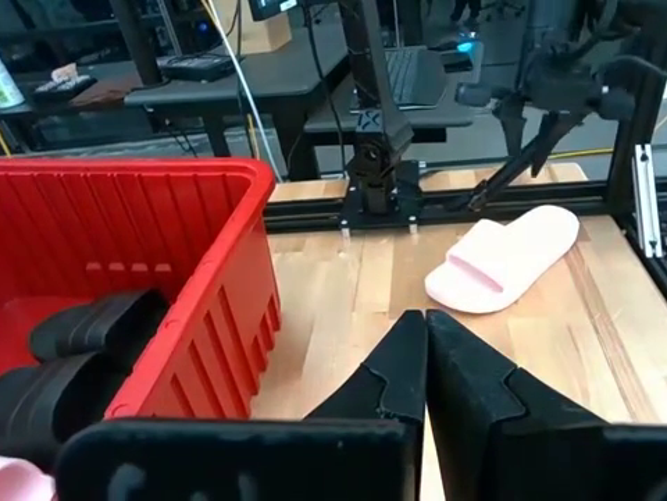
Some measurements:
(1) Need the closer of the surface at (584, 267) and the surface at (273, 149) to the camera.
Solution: The surface at (584, 267).
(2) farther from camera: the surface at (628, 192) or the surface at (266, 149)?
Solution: The surface at (266, 149).
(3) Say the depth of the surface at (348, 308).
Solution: 23.2 inches.
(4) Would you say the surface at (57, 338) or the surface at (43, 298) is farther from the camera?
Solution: The surface at (43, 298).
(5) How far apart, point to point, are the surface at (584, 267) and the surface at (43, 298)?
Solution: 29.4 inches.
